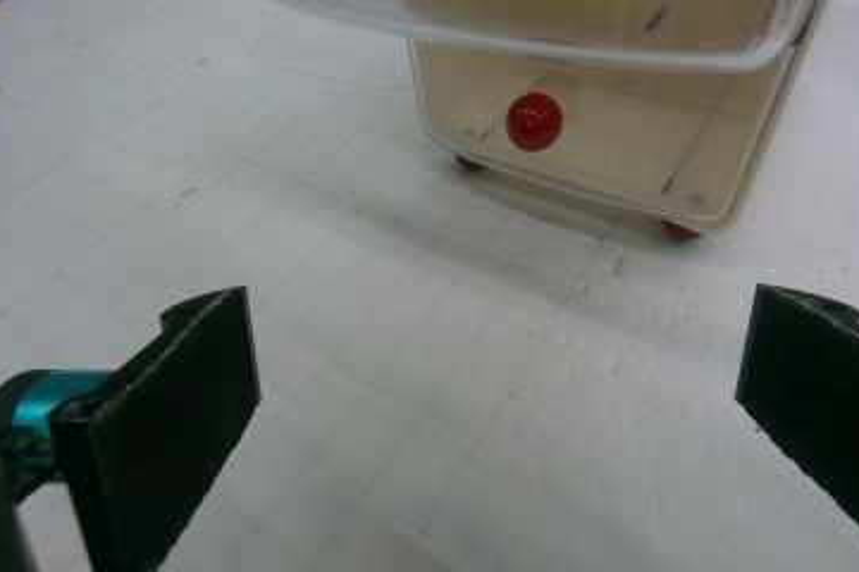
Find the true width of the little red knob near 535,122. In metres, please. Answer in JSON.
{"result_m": 0.016}
